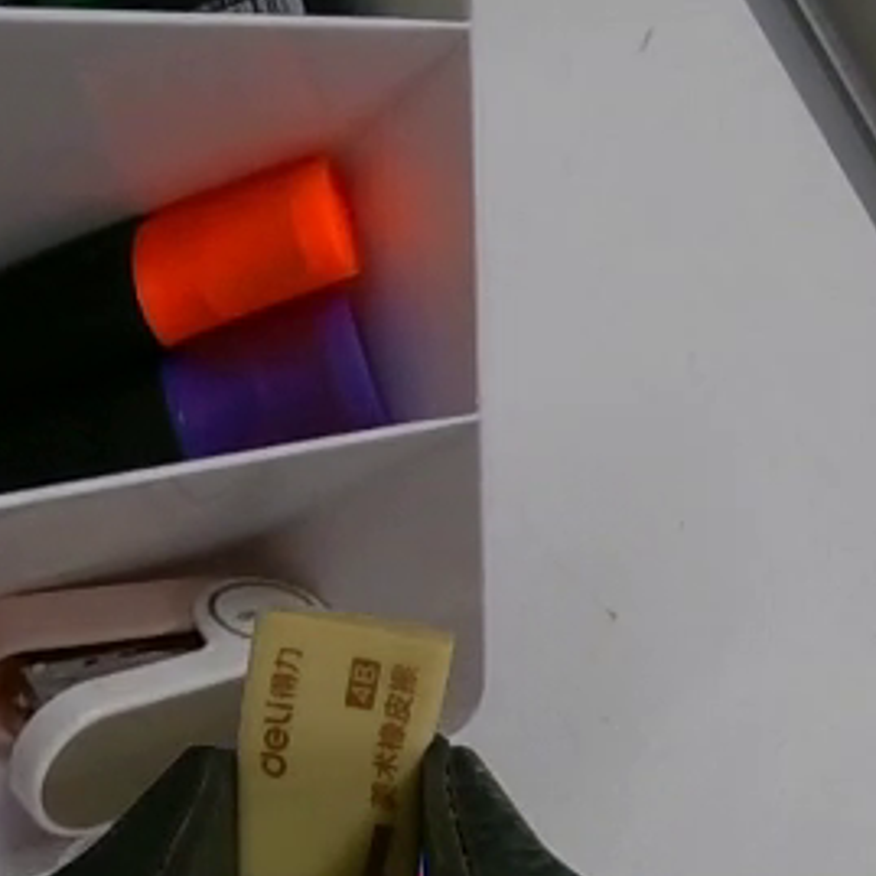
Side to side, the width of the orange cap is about 1.9 cm.
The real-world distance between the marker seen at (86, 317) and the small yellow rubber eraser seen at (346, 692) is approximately 9.0 cm.
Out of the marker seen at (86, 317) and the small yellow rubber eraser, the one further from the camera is the marker.
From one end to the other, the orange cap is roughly 3.4 cm.
